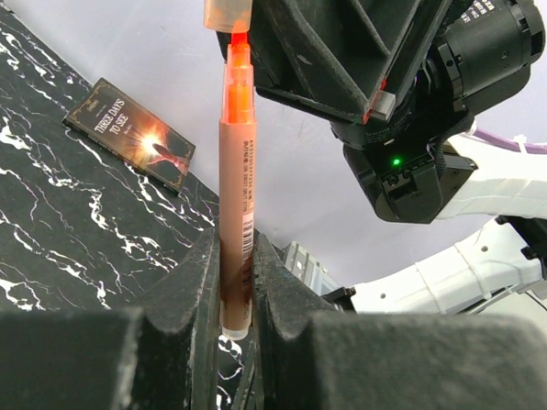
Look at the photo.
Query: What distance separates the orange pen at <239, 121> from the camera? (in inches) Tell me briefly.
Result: Roughly 4.2 inches from the viewpoint.
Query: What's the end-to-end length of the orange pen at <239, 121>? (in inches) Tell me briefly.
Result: About 3.7 inches.
